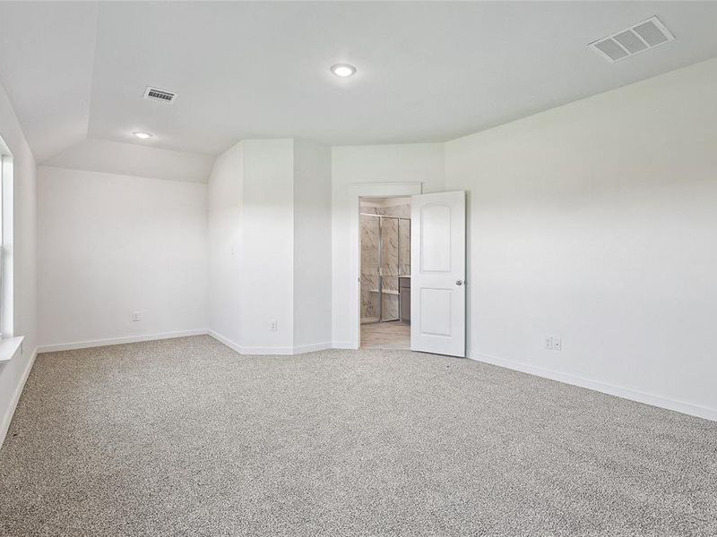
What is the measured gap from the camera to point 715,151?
2.87 m

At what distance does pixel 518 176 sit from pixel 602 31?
5.80 ft

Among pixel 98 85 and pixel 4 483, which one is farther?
pixel 98 85

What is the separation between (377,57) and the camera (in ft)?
9.44

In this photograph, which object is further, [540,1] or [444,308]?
[444,308]

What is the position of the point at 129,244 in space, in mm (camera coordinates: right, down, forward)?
(-2948, -306, 5683)

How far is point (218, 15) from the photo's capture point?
240 centimetres

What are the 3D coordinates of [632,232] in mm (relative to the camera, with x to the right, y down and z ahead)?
(2168, -287, 3315)

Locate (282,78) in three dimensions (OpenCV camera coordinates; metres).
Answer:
(-0.56, -1.42, 3.24)

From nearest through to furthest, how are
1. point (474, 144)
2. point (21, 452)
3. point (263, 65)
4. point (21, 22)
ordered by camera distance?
1. point (21, 22)
2. point (21, 452)
3. point (263, 65)
4. point (474, 144)

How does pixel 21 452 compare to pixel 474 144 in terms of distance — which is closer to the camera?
pixel 21 452

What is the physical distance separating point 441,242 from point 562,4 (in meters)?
2.85

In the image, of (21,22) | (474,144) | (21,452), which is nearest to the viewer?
(21,22)

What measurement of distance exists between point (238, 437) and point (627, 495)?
2158 millimetres

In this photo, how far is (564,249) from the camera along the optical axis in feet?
12.5

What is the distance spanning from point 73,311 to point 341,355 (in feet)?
10.9

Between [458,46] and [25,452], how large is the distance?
11.7ft

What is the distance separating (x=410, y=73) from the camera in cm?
312

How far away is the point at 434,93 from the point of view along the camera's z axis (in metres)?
3.49

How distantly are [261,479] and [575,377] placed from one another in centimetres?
284

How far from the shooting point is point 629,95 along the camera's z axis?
3.30m

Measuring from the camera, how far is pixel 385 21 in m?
2.44

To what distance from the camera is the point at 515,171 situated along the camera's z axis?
4212 mm
